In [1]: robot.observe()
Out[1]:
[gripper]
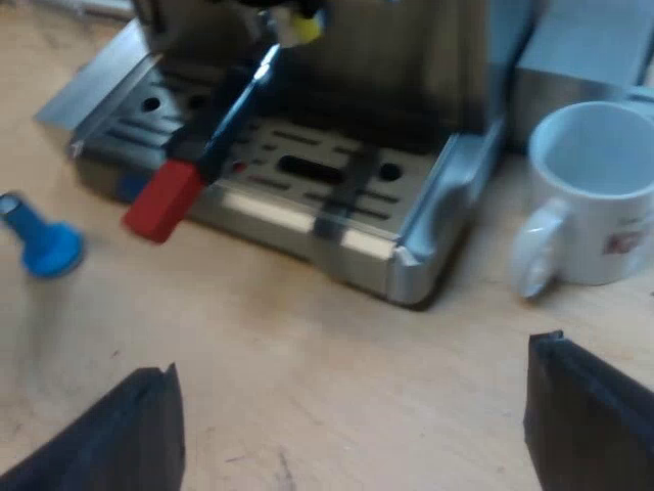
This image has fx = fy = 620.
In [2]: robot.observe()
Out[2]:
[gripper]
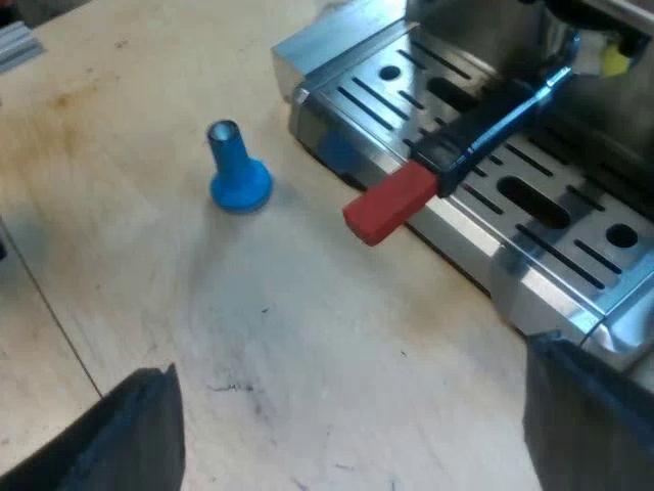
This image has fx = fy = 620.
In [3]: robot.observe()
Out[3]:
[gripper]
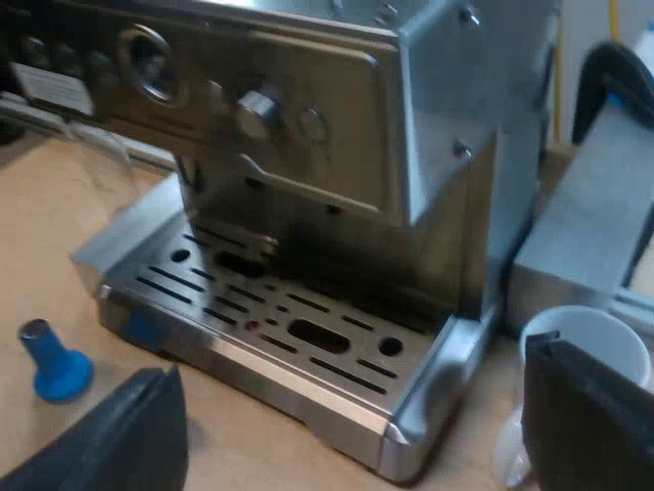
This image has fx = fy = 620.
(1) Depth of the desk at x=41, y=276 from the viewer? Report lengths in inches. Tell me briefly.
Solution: Approximately 26.0 inches.
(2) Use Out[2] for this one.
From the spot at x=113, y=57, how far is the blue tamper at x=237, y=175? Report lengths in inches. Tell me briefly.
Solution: That's roughly 10.2 inches.
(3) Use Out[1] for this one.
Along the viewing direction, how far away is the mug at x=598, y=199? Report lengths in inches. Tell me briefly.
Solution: It's about 14.1 inches away.
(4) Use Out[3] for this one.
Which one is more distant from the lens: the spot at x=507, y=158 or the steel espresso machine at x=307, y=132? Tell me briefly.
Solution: Probably the spot at x=507, y=158.
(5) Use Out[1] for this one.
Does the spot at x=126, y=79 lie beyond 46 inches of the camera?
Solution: no
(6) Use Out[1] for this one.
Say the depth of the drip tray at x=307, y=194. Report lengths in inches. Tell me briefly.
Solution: Around 17.4 inches.
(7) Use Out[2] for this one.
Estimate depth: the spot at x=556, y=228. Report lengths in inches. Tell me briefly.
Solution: I'd say 16.0 inches.
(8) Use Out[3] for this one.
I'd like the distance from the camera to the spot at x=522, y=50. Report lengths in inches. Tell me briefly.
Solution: I'd estimate 15.6 inches.
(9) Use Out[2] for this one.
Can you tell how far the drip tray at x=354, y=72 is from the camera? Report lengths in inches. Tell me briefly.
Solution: The camera is 19.9 inches from the drip tray at x=354, y=72.
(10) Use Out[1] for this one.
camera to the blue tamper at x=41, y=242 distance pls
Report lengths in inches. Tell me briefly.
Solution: Roughly 19.3 inches.
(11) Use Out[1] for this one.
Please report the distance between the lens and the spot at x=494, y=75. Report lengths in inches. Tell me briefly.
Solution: Its depth is about 16.9 inches.
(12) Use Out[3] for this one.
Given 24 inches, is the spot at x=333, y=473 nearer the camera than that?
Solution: yes
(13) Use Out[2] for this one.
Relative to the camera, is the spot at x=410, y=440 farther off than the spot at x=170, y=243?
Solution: no
